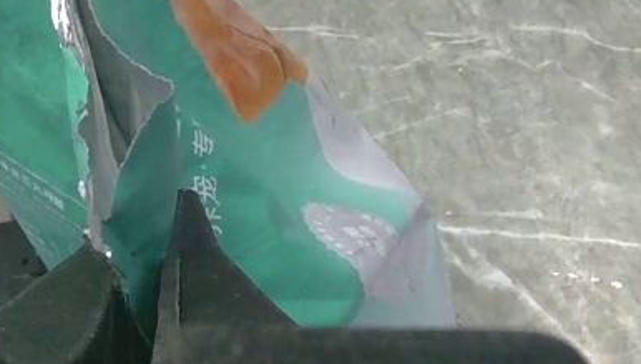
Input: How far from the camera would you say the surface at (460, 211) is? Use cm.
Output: 45.9 centimeters
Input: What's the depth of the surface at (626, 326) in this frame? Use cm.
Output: 40.9 centimeters
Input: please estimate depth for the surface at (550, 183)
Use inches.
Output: 17.7 inches
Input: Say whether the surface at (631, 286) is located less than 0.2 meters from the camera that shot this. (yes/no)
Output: no
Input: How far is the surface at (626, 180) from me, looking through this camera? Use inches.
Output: 17.3 inches
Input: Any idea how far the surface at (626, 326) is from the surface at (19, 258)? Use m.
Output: 0.412 meters
